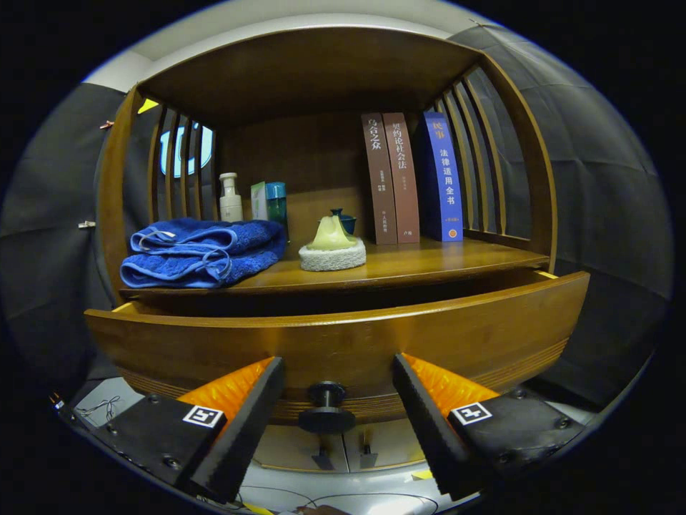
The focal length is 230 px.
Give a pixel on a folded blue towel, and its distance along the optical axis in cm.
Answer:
(201,250), 19.9 cm

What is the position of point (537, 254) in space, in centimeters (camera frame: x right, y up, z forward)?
(23.4, 0.7, 20.8)

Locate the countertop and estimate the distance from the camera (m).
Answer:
[440, 261], 0.228 m

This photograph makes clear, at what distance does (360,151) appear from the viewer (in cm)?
49.0

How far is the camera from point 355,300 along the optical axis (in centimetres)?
20.0

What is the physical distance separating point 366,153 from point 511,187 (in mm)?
676

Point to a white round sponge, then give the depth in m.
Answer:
(333, 262), 0.226 m

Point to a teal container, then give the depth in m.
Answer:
(276, 202), 0.399 m

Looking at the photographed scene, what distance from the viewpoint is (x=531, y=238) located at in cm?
22.3

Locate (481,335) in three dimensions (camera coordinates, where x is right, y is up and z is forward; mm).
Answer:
(100, -63, 138)

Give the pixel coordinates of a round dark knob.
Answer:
(326, 408)

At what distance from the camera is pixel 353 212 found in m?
0.520

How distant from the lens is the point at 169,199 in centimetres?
30.2

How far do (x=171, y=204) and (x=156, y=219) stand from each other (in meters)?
0.050

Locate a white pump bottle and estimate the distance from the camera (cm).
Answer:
[230, 198], 39.6 cm

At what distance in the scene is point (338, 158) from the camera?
0.493 meters

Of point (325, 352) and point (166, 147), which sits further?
point (166, 147)

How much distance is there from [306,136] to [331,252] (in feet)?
1.365

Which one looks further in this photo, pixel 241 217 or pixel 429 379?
pixel 241 217

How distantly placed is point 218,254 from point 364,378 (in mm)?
174

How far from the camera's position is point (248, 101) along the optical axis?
350mm

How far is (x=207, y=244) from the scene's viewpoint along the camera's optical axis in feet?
0.692

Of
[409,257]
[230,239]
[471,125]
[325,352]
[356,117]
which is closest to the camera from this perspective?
[325,352]
